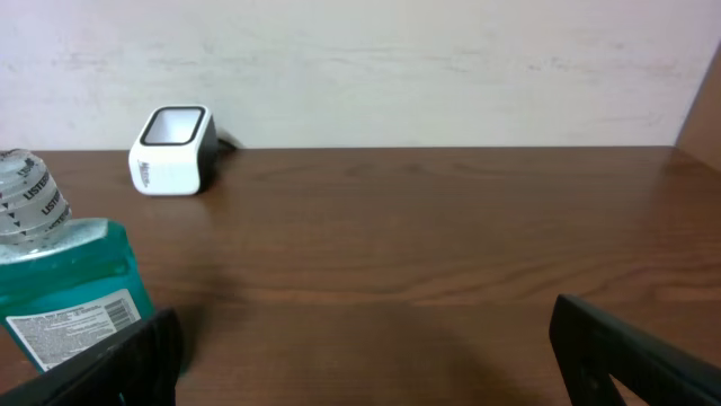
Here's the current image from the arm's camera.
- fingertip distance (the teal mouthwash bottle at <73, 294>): 174 mm.
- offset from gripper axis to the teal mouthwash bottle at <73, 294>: Left 147 mm / down 51 mm.
